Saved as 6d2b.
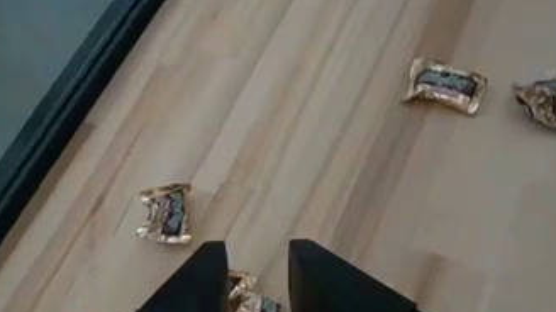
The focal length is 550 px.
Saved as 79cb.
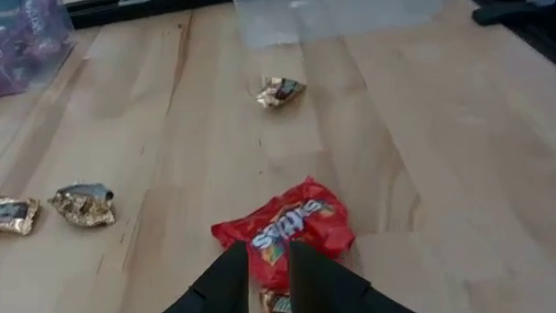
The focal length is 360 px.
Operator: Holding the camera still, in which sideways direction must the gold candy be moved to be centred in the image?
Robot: right
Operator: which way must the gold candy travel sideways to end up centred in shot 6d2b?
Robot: left
